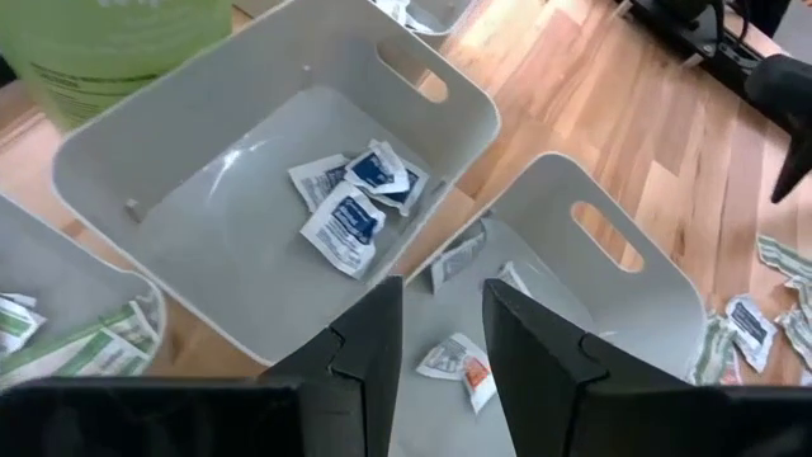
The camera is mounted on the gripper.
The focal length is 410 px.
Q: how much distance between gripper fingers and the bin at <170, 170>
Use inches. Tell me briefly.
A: About 7.7 inches straight-line.
